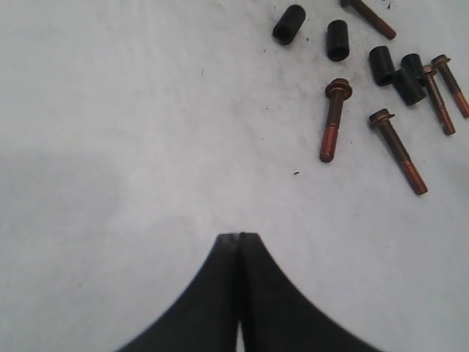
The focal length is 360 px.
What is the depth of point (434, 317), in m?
0.235
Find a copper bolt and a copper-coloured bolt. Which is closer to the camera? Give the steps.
Copper bolt: pixel (434, 92), depth ≈ 35.4 cm
Copper-coloured bolt: pixel (339, 89), depth ≈ 27.9 cm
Comparison: 27.9 < 35.4
Closer to the camera: copper-coloured bolt
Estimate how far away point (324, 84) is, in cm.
29.1
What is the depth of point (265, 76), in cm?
26.1
